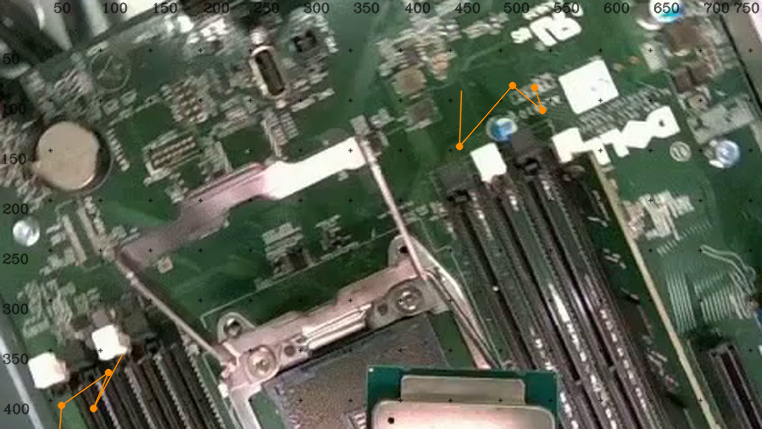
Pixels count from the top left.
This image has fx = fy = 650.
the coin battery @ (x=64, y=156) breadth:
2 cm
